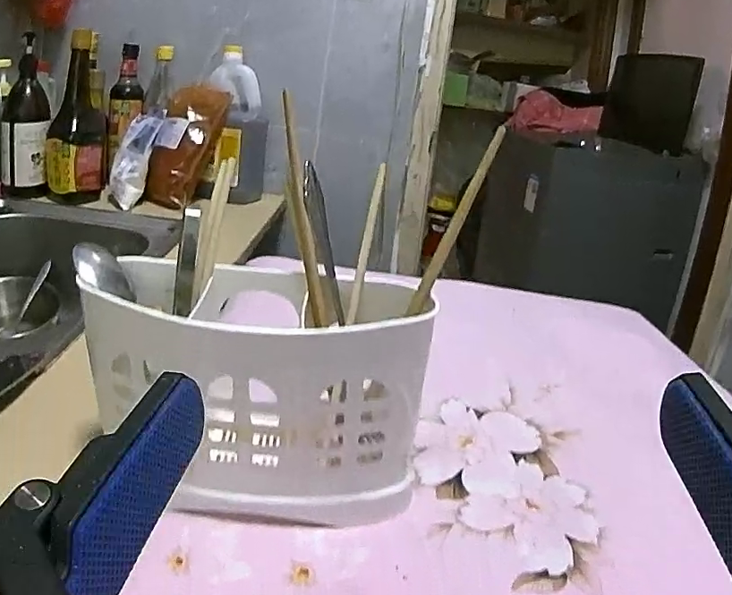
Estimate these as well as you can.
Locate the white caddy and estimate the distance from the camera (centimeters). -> column 281, row 397, 26 centimetres
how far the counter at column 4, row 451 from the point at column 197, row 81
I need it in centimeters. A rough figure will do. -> 76 centimetres
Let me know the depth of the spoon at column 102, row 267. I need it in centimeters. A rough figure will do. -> 27 centimetres
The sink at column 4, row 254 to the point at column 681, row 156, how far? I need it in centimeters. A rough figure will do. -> 158 centimetres
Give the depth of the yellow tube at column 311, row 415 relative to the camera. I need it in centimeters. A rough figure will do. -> not in frame
